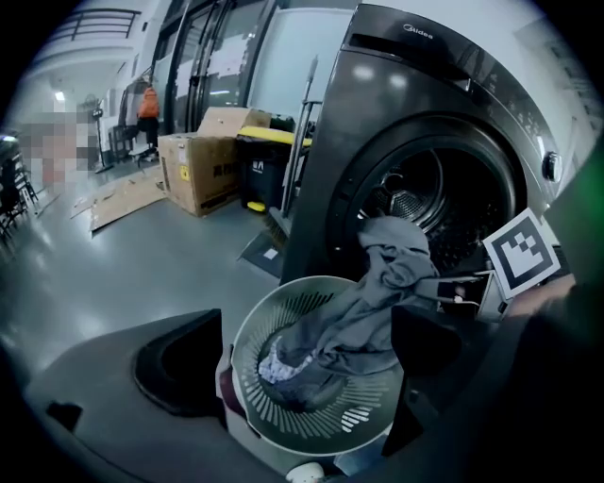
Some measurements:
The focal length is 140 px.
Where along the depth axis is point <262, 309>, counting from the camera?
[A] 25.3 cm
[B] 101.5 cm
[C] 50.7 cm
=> A
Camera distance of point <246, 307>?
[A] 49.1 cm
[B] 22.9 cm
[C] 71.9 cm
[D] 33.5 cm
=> A
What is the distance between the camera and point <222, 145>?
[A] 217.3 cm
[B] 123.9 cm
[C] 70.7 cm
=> C
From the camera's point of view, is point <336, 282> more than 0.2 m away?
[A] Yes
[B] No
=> A
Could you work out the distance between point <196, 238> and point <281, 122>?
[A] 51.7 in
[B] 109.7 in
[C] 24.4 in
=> A
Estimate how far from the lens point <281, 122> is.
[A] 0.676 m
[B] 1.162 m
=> B
